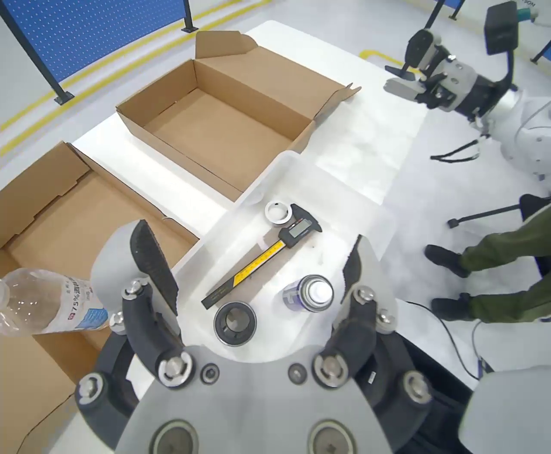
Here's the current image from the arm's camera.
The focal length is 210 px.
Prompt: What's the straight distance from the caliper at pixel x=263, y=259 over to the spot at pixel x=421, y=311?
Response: About 71.8 cm

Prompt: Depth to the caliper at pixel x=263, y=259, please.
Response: About 33.9 cm

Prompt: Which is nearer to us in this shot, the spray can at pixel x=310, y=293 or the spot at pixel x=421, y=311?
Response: The spray can at pixel x=310, y=293

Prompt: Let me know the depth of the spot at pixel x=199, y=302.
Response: About 31.6 cm

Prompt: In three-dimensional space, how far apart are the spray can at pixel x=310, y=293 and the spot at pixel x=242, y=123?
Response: About 40.2 cm

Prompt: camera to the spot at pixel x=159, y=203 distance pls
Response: About 37.6 cm

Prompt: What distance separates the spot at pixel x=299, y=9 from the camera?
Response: About 251.8 cm

